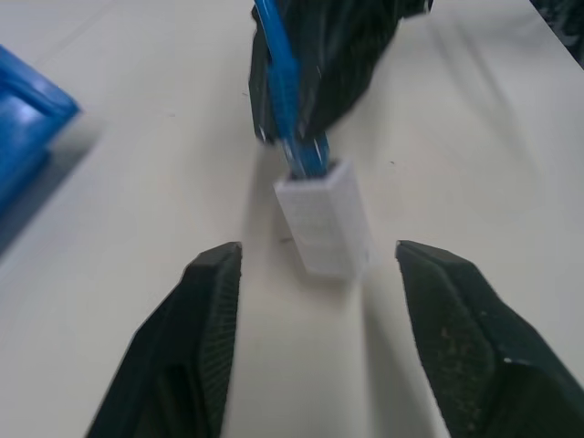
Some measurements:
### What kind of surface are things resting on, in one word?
Table

### Along the viewing direction, how far away is the surface at (362, 407)? (Unit: millimetres)
107

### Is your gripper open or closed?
Your gripper is open.

### In this picture, how far from the camera is the white coupler seen at (324, 215)? (Unit: millimetres)
111

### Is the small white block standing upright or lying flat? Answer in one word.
Upright

### Depth reading at the surface at (368, 165)? (Unit: millimetres)
182

